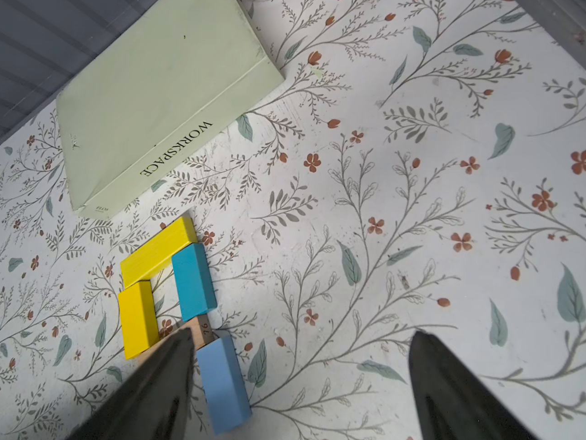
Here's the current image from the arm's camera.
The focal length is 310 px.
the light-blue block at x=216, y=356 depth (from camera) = 26 centimeters
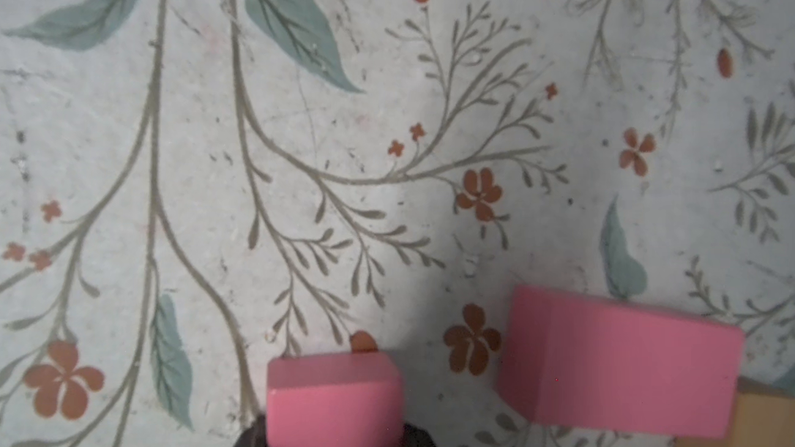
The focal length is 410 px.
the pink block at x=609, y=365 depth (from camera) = 10 centimeters
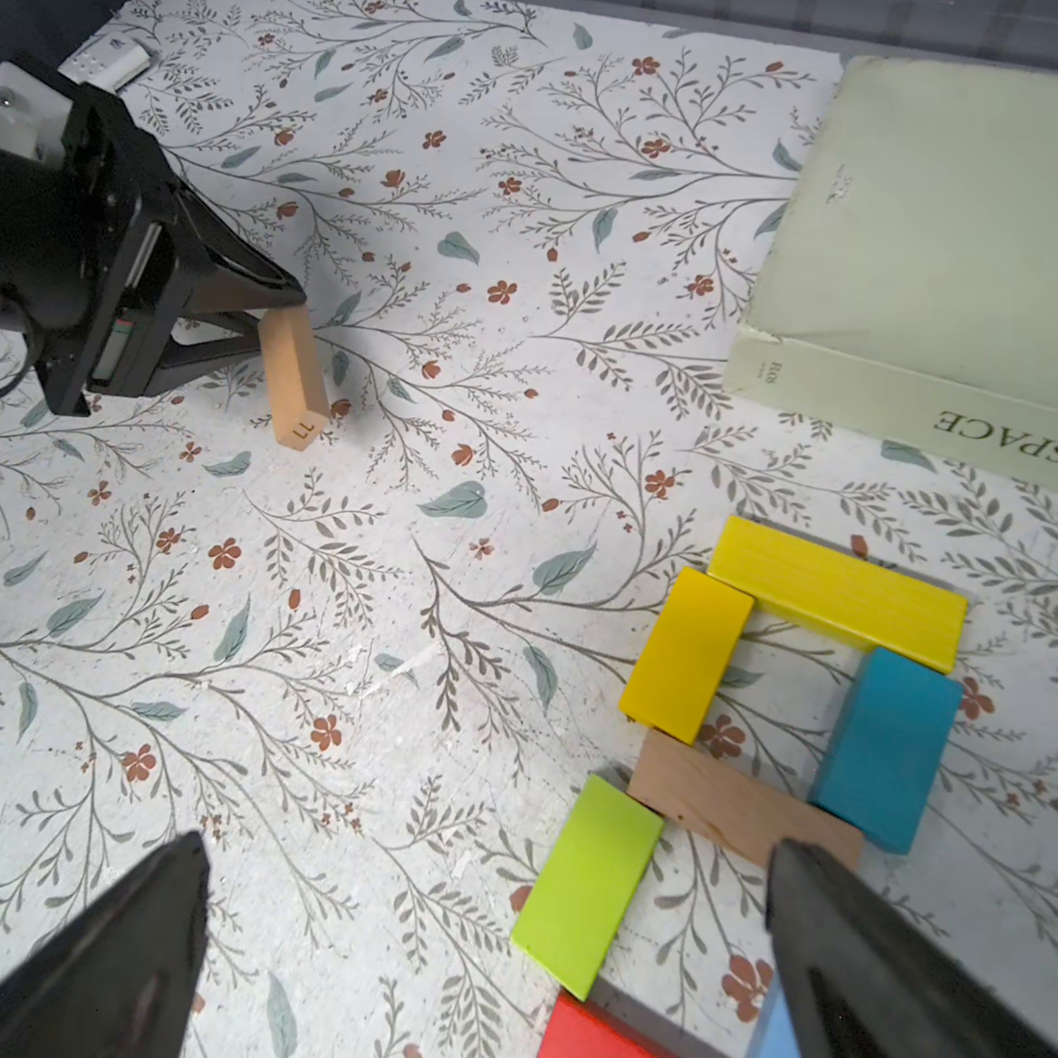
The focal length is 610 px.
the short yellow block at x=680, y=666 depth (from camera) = 24 centimeters
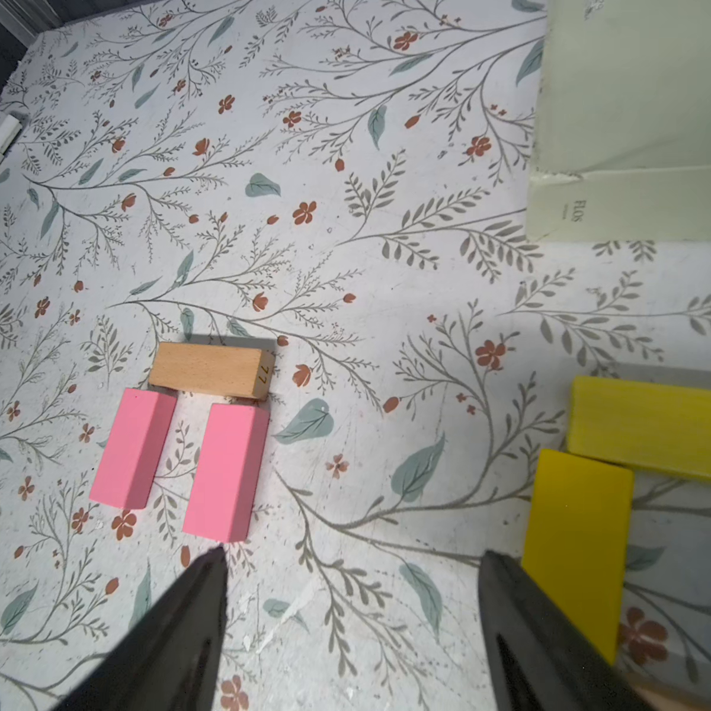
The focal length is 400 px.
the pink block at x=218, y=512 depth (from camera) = 19 centimeters
